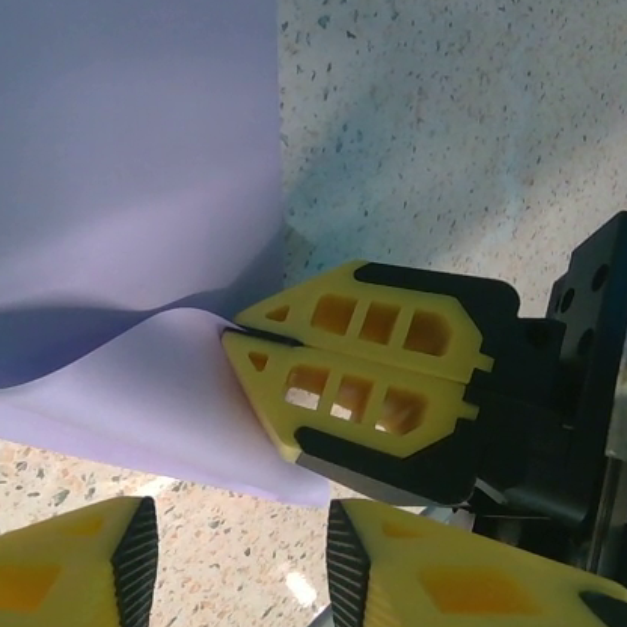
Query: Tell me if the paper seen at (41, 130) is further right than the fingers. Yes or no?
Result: No.
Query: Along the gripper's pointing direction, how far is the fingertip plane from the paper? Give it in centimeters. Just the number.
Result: 5.1
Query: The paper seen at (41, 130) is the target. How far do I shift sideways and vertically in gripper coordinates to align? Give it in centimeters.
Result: left: 4.0, up: 5.2
